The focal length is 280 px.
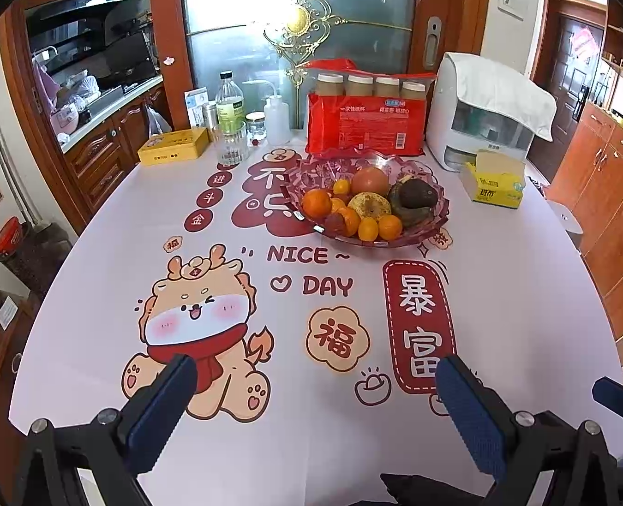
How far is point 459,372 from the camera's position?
88 mm

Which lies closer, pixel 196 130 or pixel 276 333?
pixel 276 333

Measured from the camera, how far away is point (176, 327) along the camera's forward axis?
0.35m

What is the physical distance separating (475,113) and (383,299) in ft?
1.57

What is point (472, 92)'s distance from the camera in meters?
0.45

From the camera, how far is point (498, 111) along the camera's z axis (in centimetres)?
45.7

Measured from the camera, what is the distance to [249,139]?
2.350 ft

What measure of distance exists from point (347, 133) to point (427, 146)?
0.27 m

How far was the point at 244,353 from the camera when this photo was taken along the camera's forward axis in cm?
33.2

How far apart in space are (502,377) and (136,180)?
85.9 cm

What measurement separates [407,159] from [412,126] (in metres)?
0.09

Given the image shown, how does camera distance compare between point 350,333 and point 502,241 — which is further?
point 502,241

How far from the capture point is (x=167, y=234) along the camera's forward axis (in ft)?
1.56

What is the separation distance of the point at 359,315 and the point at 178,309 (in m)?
0.26

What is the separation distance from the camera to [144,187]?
0.59 m

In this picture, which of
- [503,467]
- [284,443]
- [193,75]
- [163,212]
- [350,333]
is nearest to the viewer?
[503,467]

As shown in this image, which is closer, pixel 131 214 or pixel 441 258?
pixel 441 258

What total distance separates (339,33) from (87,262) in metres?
0.79

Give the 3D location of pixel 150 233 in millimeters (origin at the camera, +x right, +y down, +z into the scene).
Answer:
(-307, -43, 480)

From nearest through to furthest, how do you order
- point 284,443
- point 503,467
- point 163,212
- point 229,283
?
point 503,467
point 284,443
point 229,283
point 163,212

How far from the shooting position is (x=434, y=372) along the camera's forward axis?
1.024ft

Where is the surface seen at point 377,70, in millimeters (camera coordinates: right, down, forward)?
(178, -502, 646)

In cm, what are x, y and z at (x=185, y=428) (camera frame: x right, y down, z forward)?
(-15.0, 20.3, 26.2)
